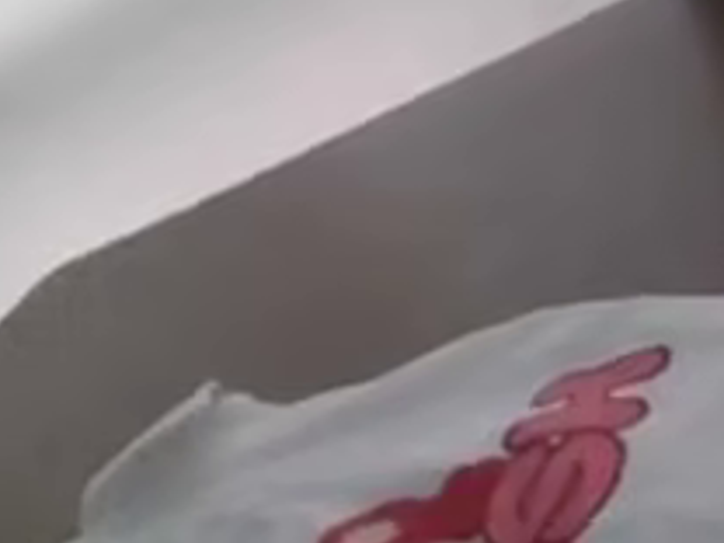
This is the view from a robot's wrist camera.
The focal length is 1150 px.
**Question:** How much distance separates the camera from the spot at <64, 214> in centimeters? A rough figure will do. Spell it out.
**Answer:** one hundred nine centimetres

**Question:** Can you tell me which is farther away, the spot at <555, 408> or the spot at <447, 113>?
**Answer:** the spot at <447, 113>

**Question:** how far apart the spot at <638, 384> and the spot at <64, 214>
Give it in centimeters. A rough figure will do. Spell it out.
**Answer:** eighty-eight centimetres

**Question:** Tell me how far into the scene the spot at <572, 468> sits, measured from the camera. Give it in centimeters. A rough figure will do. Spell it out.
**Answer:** twenty-six centimetres

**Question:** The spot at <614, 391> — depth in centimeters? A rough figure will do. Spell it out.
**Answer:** twenty-eight centimetres

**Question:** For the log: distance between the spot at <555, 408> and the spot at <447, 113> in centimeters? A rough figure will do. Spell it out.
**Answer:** forty-six centimetres

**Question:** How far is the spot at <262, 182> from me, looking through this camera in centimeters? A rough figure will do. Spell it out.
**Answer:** eighty-five centimetres

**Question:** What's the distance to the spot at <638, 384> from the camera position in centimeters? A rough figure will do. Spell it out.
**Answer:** twenty-eight centimetres

